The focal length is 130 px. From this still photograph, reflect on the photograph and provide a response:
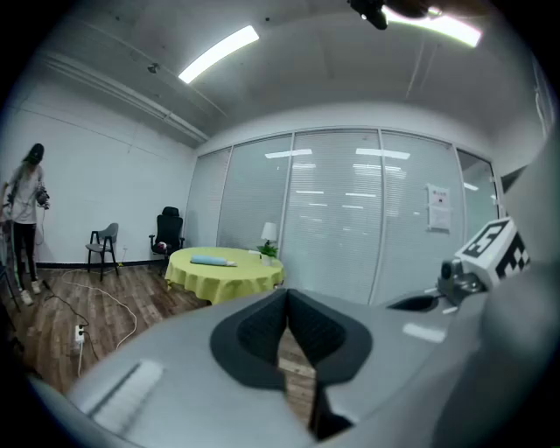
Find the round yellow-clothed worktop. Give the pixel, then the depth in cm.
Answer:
[228,274], 77.0 cm

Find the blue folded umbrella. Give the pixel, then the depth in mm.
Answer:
[209, 259], 860 mm

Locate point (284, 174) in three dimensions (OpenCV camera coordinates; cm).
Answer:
(3.1, -61.1, 159.4)

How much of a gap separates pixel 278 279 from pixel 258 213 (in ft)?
3.145

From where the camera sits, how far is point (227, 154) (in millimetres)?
2064

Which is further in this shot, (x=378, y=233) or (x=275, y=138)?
(x=275, y=138)

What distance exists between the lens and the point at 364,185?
123.3 centimetres

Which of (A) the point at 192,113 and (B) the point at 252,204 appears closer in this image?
(B) the point at 252,204

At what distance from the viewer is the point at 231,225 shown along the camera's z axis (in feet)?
6.064

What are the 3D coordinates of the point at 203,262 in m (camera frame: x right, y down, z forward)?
(-0.563, 0.278, 0.839)

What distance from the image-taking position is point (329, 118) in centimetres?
140.1

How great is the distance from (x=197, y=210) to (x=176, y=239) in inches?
29.30

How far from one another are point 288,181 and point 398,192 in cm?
123.7

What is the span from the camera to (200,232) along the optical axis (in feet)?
6.944

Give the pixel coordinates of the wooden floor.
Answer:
[105,306]

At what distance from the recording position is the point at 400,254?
3.403 feet

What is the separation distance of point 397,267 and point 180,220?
3.475 metres

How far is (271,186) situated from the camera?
164.9 cm

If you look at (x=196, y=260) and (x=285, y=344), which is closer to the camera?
(x=196, y=260)

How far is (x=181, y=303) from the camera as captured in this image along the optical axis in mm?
1221
